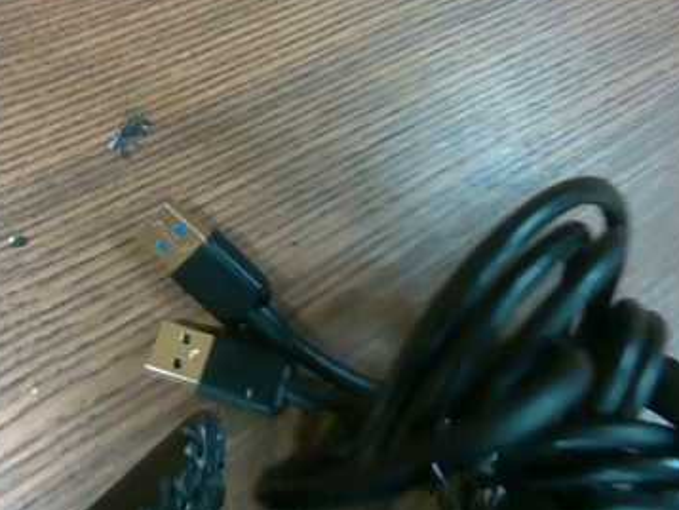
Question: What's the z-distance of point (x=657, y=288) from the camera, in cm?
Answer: 20.9 centimeters

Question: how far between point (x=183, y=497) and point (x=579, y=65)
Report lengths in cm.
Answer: 19.0 centimeters

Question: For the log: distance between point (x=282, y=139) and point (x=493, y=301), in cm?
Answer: 7.3 centimeters

